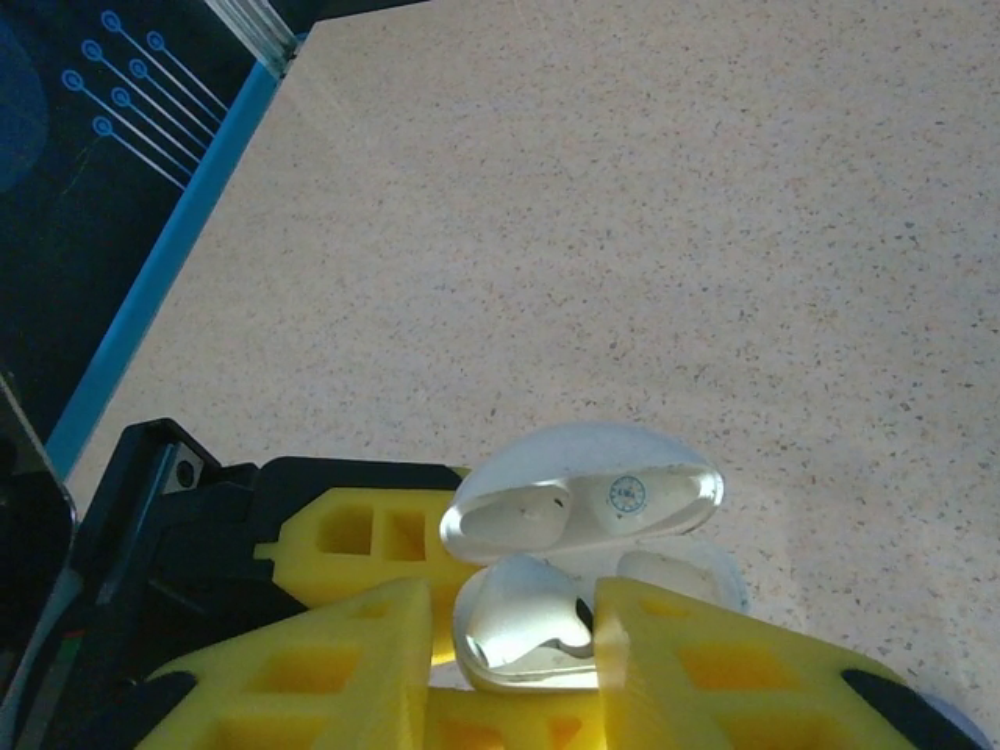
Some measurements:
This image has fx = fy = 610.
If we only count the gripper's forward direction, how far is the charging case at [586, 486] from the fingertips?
About 0.013 m
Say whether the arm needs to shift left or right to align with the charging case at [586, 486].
Right
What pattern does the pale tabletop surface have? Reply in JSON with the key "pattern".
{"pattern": "speckled"}
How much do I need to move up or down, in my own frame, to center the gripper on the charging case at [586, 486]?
Up: 0.014 m
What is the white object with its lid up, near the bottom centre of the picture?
It is an open earbud charging case.
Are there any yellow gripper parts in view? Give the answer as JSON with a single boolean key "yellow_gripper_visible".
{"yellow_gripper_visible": true}
